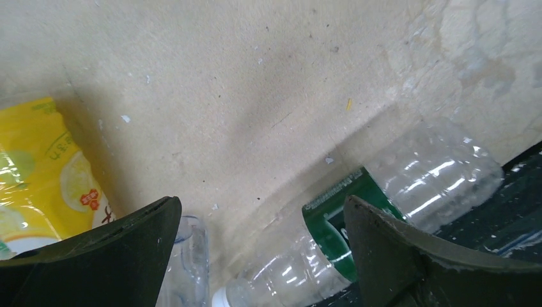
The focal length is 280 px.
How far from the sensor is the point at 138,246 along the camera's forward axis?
0.10 metres

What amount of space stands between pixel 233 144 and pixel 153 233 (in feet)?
0.38

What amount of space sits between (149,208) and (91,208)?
114 mm

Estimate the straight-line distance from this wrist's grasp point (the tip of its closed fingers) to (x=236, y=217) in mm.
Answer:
101

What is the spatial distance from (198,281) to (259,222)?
0.09 meters

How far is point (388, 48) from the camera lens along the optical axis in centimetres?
19.5

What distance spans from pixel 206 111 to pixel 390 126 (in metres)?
0.14

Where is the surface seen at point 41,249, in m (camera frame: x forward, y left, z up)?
(0.078, 0.066, -0.026)

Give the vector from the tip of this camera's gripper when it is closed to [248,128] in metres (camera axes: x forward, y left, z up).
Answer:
(0.068, 0.013, 0.046)

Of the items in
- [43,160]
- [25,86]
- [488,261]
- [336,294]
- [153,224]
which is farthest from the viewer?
[336,294]

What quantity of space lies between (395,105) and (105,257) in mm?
202

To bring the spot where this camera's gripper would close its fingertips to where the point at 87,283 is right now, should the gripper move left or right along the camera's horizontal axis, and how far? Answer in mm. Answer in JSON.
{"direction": "left", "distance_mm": 44}

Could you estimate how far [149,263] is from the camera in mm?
111

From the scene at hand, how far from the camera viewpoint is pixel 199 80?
20.6 centimetres

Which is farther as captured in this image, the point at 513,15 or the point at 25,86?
the point at 25,86

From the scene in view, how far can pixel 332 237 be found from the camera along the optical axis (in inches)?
7.05

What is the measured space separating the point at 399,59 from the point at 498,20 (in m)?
0.07

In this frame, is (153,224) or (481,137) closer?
(153,224)

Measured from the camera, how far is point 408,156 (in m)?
0.21

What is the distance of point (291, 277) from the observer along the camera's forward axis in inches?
8.01

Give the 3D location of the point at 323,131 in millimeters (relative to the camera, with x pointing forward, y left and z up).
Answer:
(215, -38, 19)

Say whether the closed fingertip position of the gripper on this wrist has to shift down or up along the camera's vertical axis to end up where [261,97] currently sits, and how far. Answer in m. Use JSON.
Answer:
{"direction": "up", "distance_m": 0.068}

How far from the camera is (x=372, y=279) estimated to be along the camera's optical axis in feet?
0.35

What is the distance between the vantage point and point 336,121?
8.37 inches

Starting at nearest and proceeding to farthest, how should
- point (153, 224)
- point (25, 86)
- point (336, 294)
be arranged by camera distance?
point (153, 224), point (25, 86), point (336, 294)

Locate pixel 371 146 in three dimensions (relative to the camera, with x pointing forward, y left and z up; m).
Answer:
(0.218, -0.077, 0.008)

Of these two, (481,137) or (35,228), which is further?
(481,137)
